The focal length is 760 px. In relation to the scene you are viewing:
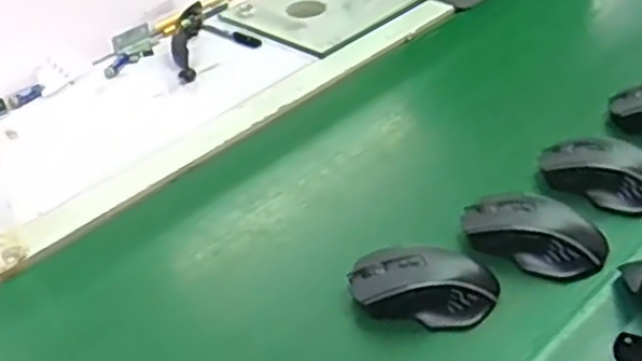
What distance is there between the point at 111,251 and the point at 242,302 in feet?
0.488

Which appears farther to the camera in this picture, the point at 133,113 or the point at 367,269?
the point at 133,113

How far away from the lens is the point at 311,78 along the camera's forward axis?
94.6cm

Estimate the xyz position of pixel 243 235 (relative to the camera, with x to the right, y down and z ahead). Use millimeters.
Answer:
(-74, 53, 724)

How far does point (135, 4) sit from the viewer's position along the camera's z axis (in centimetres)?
101.7

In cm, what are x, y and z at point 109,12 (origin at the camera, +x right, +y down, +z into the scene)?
(-28.1, -22.4, 99.3)

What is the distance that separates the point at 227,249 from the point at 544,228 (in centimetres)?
28.2

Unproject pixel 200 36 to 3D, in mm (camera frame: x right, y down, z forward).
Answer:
(-168, -202, 1057)

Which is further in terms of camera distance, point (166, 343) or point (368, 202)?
point (368, 202)

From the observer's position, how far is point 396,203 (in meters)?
0.736

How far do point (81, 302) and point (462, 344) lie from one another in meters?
0.348

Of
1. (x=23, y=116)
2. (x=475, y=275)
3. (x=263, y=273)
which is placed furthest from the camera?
(x=23, y=116)

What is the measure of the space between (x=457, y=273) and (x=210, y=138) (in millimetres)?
356

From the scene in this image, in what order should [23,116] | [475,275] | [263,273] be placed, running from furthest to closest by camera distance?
[23,116]
[263,273]
[475,275]

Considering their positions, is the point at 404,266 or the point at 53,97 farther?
the point at 53,97

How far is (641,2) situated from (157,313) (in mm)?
1172

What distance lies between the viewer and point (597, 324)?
0.613 metres

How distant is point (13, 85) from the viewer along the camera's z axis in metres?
0.925

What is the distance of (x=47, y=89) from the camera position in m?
0.946

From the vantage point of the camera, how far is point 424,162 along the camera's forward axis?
2.615ft

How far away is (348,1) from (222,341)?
62.2 centimetres

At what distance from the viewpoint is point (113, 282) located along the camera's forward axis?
712 millimetres

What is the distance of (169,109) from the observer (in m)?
0.909
